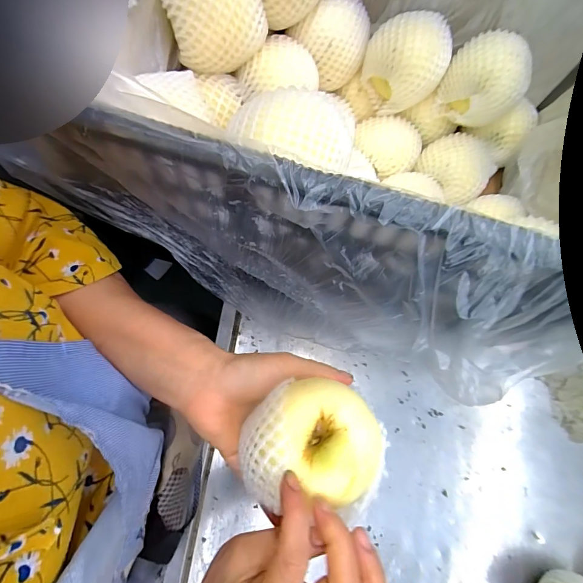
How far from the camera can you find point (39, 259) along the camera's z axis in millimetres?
269

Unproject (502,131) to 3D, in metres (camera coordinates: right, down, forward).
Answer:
(0.259, -0.197, 0.431)

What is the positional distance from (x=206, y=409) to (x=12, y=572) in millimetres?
121

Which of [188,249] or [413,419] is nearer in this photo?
[188,249]

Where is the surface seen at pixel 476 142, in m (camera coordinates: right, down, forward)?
(0.221, -0.178, 0.419)

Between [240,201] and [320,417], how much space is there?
15.8 centimetres

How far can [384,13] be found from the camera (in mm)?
393

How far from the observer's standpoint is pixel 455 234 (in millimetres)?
214

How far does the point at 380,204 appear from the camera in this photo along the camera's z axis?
0.211 meters

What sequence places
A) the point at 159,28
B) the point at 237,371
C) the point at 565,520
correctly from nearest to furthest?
the point at 237,371 < the point at 159,28 < the point at 565,520

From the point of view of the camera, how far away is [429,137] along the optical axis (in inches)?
17.51

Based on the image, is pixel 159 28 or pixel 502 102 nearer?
pixel 159 28

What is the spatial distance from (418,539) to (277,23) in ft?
1.922

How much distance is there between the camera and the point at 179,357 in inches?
10.11

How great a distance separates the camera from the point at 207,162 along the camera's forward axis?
215 millimetres

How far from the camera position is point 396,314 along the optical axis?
0.247m

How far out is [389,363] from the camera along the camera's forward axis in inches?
18.45

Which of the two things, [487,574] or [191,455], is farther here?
[487,574]

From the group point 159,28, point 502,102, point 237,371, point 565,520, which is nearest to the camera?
point 237,371

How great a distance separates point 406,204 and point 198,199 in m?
0.171

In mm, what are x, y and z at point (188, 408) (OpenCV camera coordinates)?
(-74, 84, 251)

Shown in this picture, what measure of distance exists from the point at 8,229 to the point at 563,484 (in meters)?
0.628

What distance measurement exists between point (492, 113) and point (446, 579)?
53.3cm
